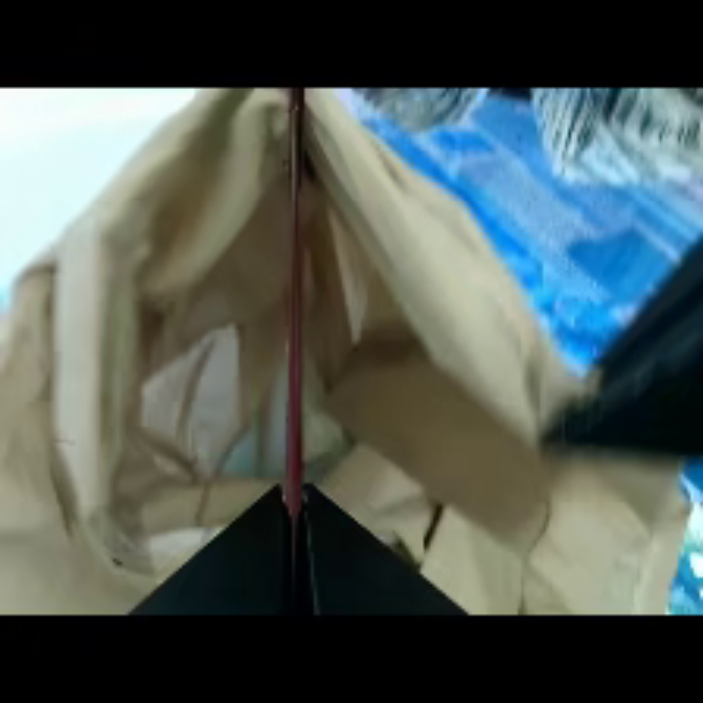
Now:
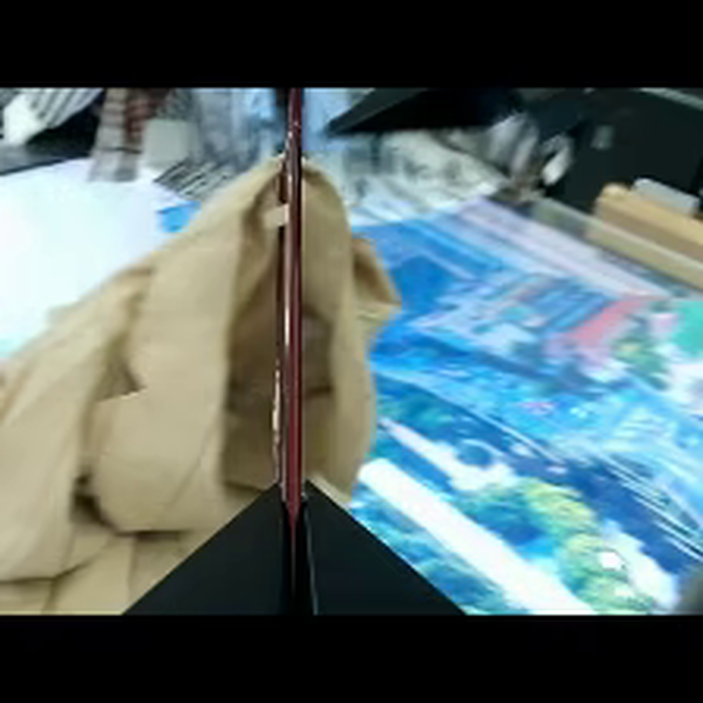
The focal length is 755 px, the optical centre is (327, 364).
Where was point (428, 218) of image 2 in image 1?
[657, 188]
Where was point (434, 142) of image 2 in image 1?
[681, 97]
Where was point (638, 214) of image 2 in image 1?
out of view
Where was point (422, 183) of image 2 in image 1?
[655, 142]
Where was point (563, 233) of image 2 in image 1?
out of view
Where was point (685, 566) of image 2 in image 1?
out of view
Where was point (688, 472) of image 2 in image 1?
out of view
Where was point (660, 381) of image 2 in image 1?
out of view
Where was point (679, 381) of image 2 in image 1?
out of view
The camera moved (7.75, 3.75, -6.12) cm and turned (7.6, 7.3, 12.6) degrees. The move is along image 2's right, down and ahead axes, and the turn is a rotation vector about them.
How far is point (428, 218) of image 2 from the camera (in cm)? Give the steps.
Match in image 1: (657, 188)
Lens distortion: small
Without the rotation = (657, 188) rotated by (-7.6, -7.3, -12.6) degrees = (510, 243)
Parallax in x = 510 - 428 = 82 px
Pixels from centre = 510 - 327 = 183 px
Depth = (focal length * move right - pixels from centre * move ahead) / parallax = (755 * 7.75 - 183 * (-6.12)) / 82 = (5851.25 - (-1119.96)) / 82 = 6971.21 / 82 = 85.0 cm
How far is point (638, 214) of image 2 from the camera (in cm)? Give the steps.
Match in image 1: out of view, so can't triangulate
Estimated depth ≈ 145.5 cm
